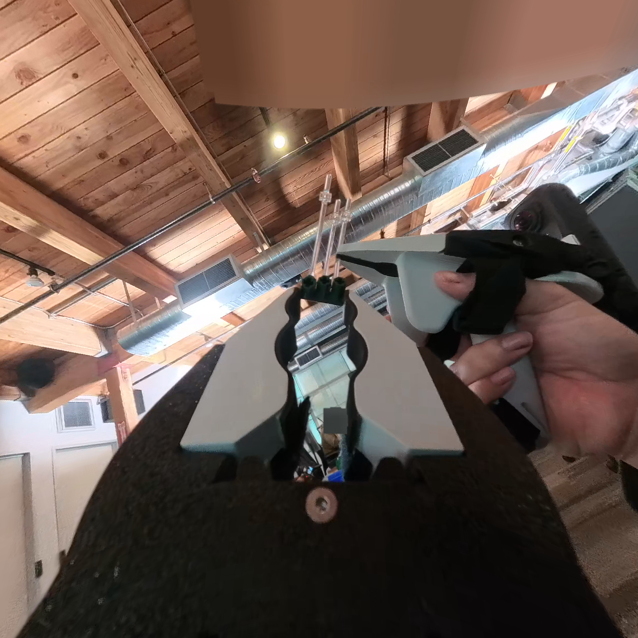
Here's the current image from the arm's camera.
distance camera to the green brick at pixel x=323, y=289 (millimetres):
139
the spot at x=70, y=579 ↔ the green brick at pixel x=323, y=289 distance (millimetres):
119
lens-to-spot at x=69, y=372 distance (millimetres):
3587
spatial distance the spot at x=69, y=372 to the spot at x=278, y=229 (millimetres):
3393
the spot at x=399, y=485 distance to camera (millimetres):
53
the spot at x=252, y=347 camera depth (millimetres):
94
